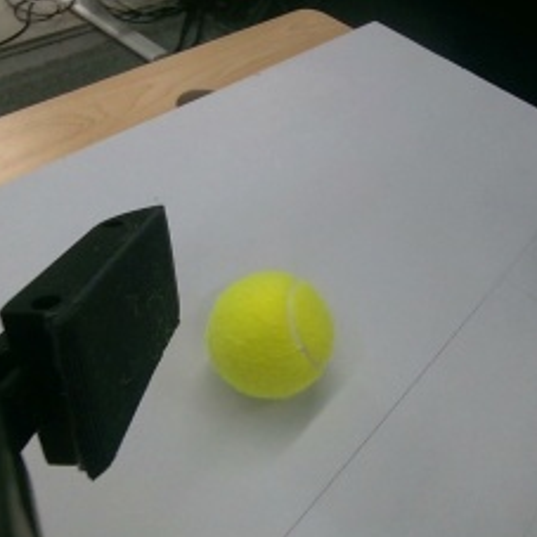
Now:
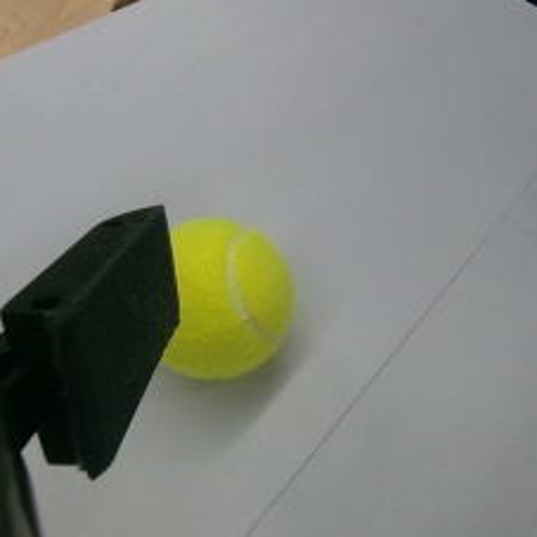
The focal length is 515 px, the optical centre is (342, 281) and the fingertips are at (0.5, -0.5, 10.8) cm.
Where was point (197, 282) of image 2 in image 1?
[263, 318]
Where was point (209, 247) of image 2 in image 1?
[272, 292]
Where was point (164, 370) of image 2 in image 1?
[225, 387]
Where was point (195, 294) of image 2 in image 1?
[262, 327]
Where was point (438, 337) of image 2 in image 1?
[451, 371]
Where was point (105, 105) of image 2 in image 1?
[172, 181]
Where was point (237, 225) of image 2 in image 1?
[292, 277]
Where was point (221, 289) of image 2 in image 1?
[281, 324]
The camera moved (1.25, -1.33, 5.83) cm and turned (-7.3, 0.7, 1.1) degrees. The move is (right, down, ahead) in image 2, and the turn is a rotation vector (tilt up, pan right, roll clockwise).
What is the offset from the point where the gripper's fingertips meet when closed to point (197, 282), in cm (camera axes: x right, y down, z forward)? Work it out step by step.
Match in image 1: (263, 318)
Lens distortion: small
Without the rotation = (263, 318) rotated by (7.3, -0.7, -1.1) degrees = (257, 254)
Parallax in x = 257 - 197 = 60 px
Pixels from centre = 257 - 342 = -85 px
Depth = (focal length * move right - pixels from centre * move ahead) / parallax = (515 * 1.25 - (-85) * 5.83) / 60 = (643.75 - (-495.55)) / 60 = 1139.3 / 60 = 19.0 cm
Right of the camera = (x - centre x) * depth / focal length = (197 - 342) * 19.0 / 515 = -5.3 cm
Down from the camera = (y - centre y) * depth / focal length = (282 - 281) * 19.0 / 515 = 0.0 cm
From the fingertips = (right, down, depth) - fingertips = (-5.3, 0.0, 19.0) - (0.5, -0.5, 10.8) = (-5.8, 0.5, 8.2) cm
Between the fingers? no
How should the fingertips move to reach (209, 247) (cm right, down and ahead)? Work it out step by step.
Match in image 1: (272, 292)
Lens distortion: small
Without the rotation = (272, 292) rotated by (7.3, -0.7, -1.1) degrees = (265, 228)
Parallax in x = 265 - 209 = 56 px
Pixels from centre = 265 - 342 = -77 px
Depth = (focal length * move right - pixels from centre * move ahead) / parallax = (515 * 1.25 - (-77) * 5.83) / 56 = (643.75 - (-448.91)) / 56 = 1092.66 / 56 = 19.5 cm
Right of the camera = (x - centre x) * depth / focal length = (209 - 342) * 19.5 / 515 = -5.0 cm
Down from the camera = (y - centre y) * depth / focal length = (247 - 281) * 19.5 / 515 = -1.3 cm
From the fingertips = (right, down, depth) - fingertips = (-5.0, -1.3, 19.5) - (0.5, -0.5, 10.8) = (-5.5, -0.8, 8.7) cm
Between the fingers? no
